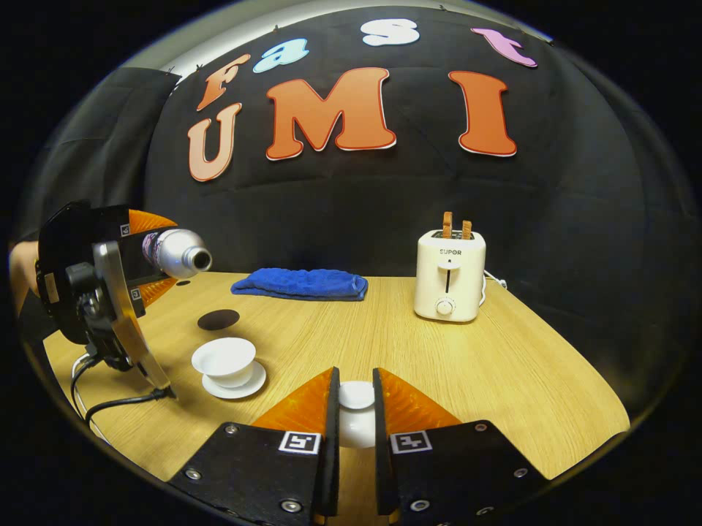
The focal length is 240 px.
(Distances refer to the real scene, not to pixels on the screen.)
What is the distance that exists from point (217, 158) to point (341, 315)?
0.728 m

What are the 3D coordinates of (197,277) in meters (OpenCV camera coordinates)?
(-0.571, 0.056, 0.736)

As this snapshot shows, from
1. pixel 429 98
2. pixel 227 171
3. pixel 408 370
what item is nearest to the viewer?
pixel 408 370

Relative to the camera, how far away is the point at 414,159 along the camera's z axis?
49.2 centimetres

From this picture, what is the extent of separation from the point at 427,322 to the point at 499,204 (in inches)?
14.30

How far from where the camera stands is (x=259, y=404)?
206 mm

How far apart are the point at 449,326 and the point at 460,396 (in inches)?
7.06

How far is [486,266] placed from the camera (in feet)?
1.781

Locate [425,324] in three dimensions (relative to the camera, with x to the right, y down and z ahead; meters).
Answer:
(0.132, 0.124, 0.387)

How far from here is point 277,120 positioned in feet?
1.796

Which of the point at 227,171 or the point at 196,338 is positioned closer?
the point at 196,338

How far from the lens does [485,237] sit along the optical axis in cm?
51.2

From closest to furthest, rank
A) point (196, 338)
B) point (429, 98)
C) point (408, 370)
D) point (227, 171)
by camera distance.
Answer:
point (408, 370) → point (196, 338) → point (429, 98) → point (227, 171)

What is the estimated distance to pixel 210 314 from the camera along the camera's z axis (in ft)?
1.459

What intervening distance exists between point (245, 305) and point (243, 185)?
1.403 ft

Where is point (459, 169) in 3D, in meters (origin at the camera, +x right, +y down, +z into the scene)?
(0.253, -0.250, 0.466)

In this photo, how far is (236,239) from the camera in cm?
72.0

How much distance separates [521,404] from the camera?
0.514 ft

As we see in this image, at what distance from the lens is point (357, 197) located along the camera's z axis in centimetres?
57.4

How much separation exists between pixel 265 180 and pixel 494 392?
2.471ft

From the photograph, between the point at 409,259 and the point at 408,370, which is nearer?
the point at 408,370

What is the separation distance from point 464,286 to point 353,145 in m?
0.452
